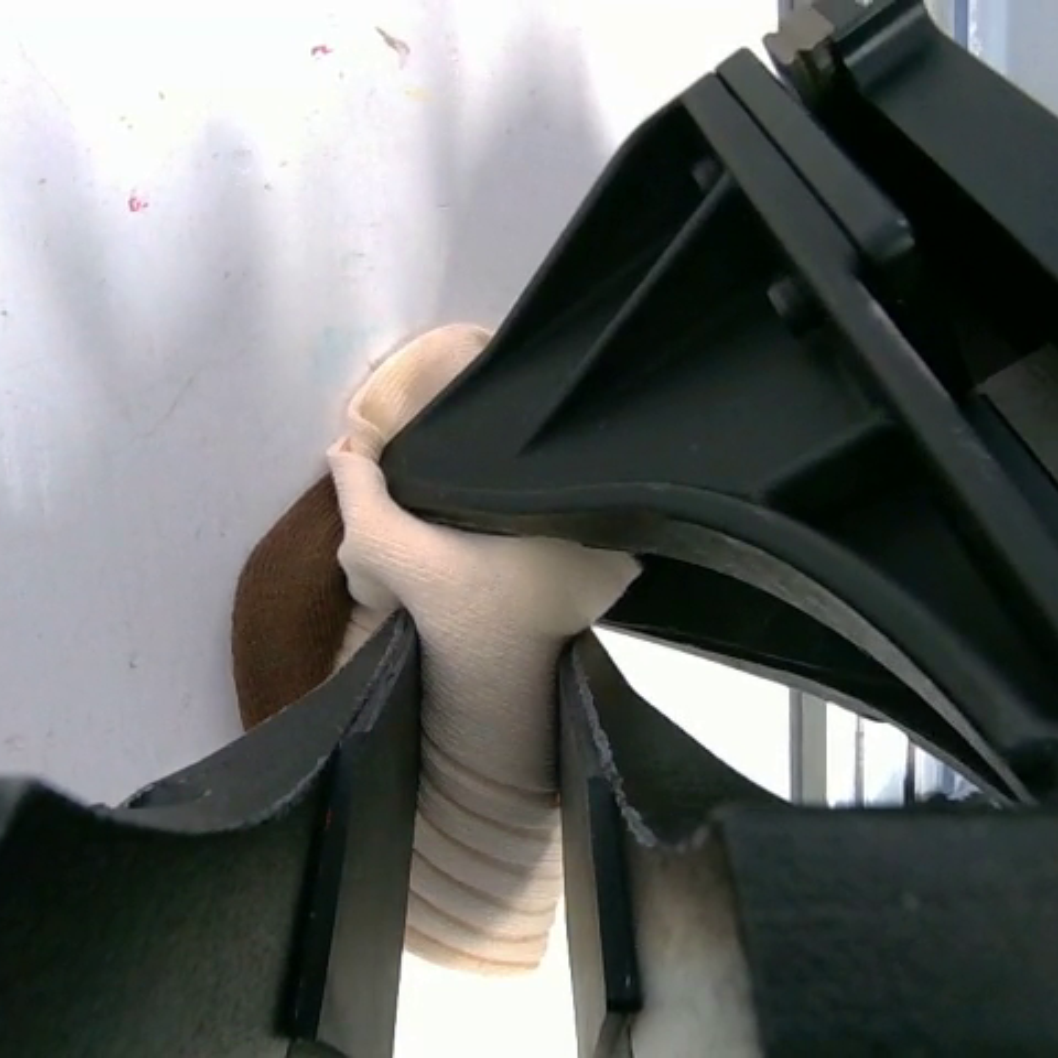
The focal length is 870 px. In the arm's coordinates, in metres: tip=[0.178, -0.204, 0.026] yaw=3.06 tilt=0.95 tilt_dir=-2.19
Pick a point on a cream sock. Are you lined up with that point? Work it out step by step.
Cream sock: at (466, 884)
Spot straight below the gripper: (424, 613)
Offset right in the image ≈ -0.011 m (as if seen from straight overhead; perspective puts the point's pixel right of the landing spot)
Offset up in the image ≈ -0.037 m
Image right, in the arm's axes = (cos(yaw), sin(yaw)) = (cos(3.06), sin(3.06)) = (-0.997, 0.082)
Image up, in the arm's axes = (-sin(yaw), cos(yaw)) = (-0.082, -0.997)
Move = offset right × image right + offset up × image up = -0.011 × (-0.997, 0.082) + (-0.037) × (-0.082, -0.997) = (0.014, 0.036) m
Goal = tip + move = (0.178, -0.204) + (0.014, 0.036) = (0.192, -0.168) m
Length of the move = √(0.014² + 0.036²) = 0.039 m
Lined up (within 0.02 m)? 0.039 ≥ 0.02, so no
